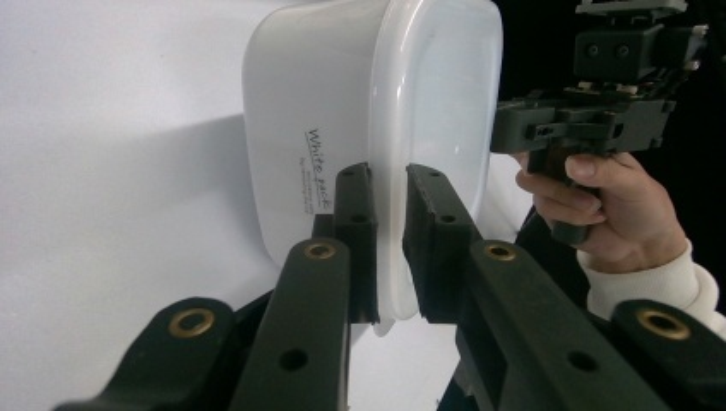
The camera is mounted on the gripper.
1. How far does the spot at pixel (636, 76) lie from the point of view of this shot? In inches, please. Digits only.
9.5
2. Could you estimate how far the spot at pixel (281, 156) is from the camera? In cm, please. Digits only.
15.3
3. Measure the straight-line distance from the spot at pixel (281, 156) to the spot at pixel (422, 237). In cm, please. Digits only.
8.5
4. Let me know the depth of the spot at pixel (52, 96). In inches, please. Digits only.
4.7
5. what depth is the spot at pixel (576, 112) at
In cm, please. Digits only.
20.4
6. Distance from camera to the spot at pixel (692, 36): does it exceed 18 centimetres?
yes
